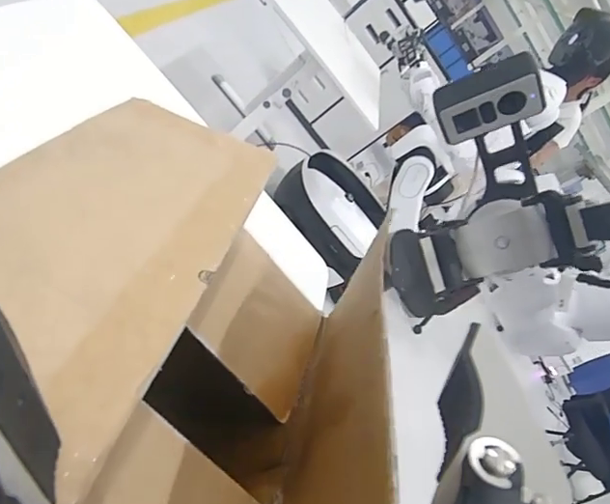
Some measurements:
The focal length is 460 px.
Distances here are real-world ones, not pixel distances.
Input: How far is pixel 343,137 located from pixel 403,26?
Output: 0.73 m.
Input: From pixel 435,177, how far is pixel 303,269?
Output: 1.46 m.
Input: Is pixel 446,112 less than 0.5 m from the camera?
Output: Yes.
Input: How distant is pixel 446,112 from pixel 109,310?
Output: 0.26 m.
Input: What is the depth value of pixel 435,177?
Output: 2.10 m.
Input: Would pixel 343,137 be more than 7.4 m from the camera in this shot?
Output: No.
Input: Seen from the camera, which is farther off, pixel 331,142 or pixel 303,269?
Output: Pixel 331,142.
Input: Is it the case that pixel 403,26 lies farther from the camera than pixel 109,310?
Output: Yes.
